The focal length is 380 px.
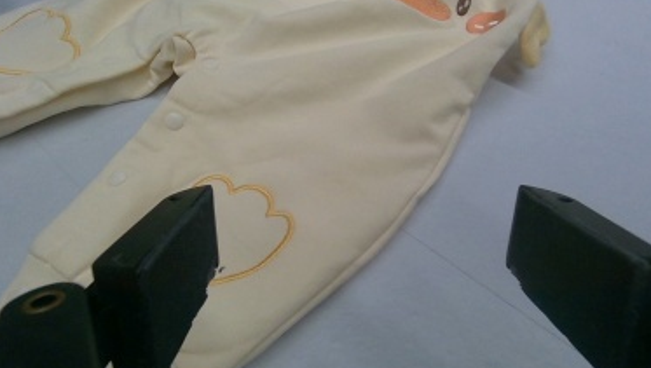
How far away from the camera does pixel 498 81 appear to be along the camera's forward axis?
0.788 feet

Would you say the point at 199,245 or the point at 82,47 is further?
the point at 82,47

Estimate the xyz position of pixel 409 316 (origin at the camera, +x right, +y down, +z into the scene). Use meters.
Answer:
(0.036, 0.057, 0.162)

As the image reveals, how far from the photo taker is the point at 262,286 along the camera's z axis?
6.80 inches

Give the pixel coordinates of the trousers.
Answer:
[308, 107]

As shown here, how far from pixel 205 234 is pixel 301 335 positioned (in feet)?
0.295

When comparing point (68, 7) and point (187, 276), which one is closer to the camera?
point (187, 276)

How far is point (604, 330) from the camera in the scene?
69mm

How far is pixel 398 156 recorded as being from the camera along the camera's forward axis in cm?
20.9

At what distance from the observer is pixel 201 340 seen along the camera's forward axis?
16.0cm

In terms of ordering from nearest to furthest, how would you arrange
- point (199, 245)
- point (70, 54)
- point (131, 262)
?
point (131, 262), point (199, 245), point (70, 54)

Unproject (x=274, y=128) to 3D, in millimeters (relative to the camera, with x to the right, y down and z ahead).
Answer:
(-28, -31, 212)

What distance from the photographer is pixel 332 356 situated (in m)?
0.155

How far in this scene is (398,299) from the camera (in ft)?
0.547

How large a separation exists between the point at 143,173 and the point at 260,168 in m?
0.059

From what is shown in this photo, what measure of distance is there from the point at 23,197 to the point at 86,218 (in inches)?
1.75

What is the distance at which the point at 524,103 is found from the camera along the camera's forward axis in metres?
0.229

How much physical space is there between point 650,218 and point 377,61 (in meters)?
0.161
